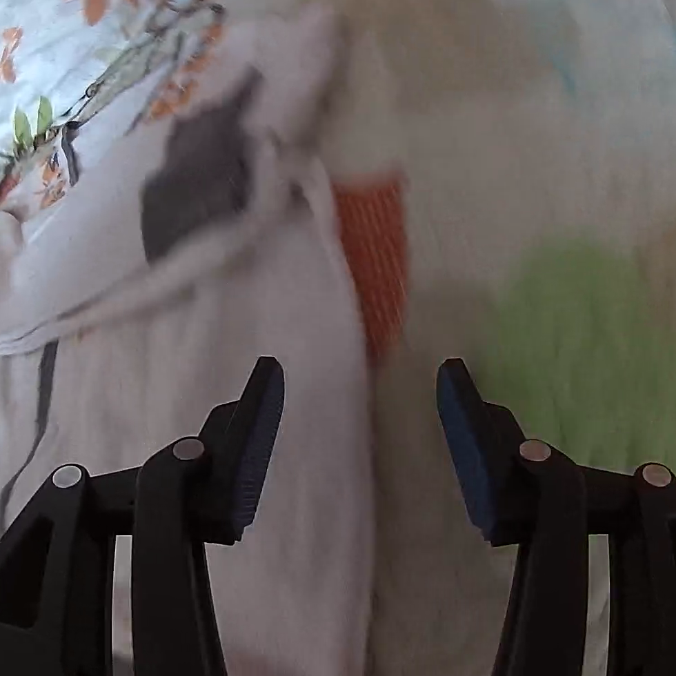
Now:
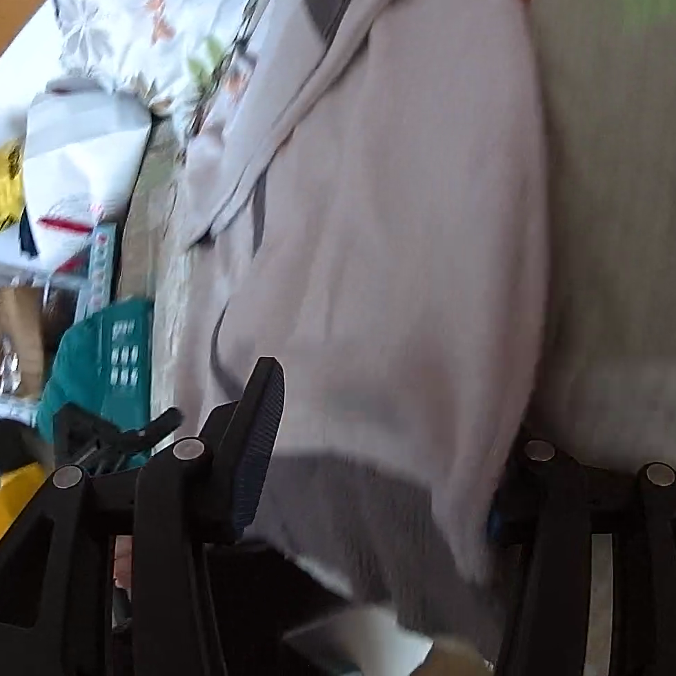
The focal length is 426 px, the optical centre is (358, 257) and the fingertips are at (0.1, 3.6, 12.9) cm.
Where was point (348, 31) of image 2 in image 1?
[177, 275]
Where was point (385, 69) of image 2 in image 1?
[208, 341]
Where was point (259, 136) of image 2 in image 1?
[56, 307]
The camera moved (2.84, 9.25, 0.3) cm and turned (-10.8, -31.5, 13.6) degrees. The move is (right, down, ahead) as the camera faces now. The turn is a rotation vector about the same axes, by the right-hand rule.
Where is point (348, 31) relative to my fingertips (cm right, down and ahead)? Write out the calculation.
Match in image 1: (177, 275)
Lens distortion: too large to triangulate
Depth ≈ 20.2 cm
Right of the camera ≈ -0.6 cm
Down from the camera ≈ -11.9 cm
From the fingertips = (right, down, depth) − fingertips = (-0.6, -11.9, 20.2) − (0.1, 3.6, 12.9) = (-0.7, -15.5, 7.3) cm
Between the fingers? no
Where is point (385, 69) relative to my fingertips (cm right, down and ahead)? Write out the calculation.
Match in image 1: (208, 341)
Lens distortion: too large to triangulate
Depth ≈ 17.3 cm
Right of the camera ≈ 1.2 cm
Down from the camera ≈ -8.2 cm
From the fingertips = (right, down, depth) − fingertips = (1.2, -8.2, 17.3) − (0.1, 3.6, 12.9) = (1.1, -11.8, 4.4) cm
Between the fingers? no
